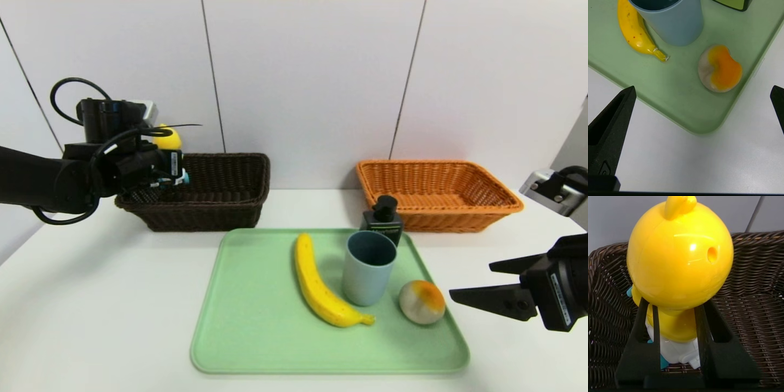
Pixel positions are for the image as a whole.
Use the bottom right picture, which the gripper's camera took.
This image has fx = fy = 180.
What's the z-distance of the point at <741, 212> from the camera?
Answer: around 18.6 centimeters
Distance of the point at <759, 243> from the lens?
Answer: around 21.0 centimeters
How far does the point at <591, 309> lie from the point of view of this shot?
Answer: around 16.8 centimeters
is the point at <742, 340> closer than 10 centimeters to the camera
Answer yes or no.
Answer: no
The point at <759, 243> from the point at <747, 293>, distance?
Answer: around 9.1 centimeters
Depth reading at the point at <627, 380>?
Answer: around 7.9 centimeters
